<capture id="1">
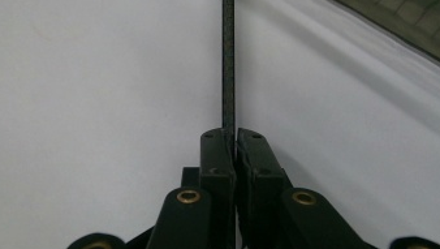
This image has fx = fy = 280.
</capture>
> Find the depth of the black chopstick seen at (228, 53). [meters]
0.124 m
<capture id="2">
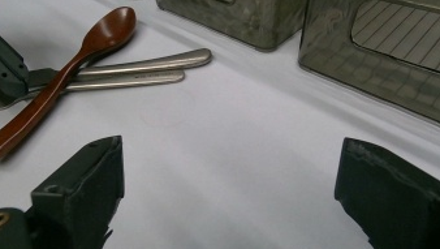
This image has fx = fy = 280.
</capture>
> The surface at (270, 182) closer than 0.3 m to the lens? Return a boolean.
true
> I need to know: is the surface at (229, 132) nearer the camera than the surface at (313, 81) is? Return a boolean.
true
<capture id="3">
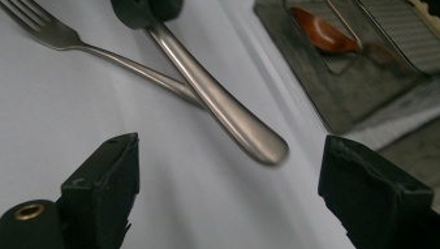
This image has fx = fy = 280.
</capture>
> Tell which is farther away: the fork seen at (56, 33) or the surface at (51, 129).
the fork seen at (56, 33)
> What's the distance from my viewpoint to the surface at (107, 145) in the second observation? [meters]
0.080 m
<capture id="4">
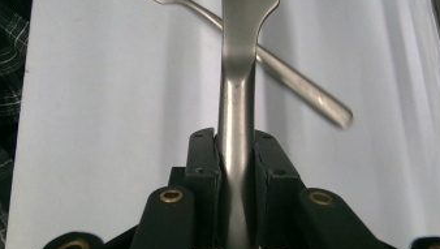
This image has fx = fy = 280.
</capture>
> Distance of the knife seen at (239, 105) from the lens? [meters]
0.096 m
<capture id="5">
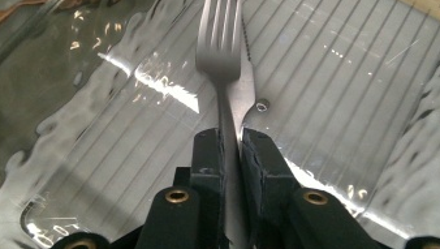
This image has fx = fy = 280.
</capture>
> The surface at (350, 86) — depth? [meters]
0.172 m
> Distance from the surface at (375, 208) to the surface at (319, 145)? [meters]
0.042 m
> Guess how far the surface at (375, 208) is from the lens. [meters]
0.148 m
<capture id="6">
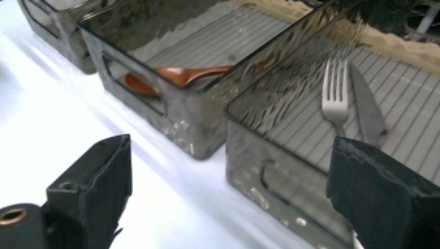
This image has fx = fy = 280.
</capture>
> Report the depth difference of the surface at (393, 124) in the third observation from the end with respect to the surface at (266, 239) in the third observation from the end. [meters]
0.099 m
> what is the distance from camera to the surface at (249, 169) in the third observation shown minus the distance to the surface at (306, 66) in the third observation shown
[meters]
-0.043 m
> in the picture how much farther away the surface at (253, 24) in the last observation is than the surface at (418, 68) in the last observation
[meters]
0.064 m
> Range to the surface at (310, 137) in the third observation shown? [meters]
0.217 m
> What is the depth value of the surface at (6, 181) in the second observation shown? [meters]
0.160 m
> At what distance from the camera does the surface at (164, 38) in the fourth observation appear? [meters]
0.178 m
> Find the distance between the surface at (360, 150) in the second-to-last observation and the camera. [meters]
0.161 m
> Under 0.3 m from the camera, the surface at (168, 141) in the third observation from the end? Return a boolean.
true
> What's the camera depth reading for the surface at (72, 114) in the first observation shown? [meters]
0.124 m
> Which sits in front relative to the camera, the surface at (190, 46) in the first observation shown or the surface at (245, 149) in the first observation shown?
the surface at (245, 149) in the first observation shown
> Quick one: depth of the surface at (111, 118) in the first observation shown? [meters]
0.124 m
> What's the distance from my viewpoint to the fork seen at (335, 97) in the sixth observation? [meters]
0.281 m
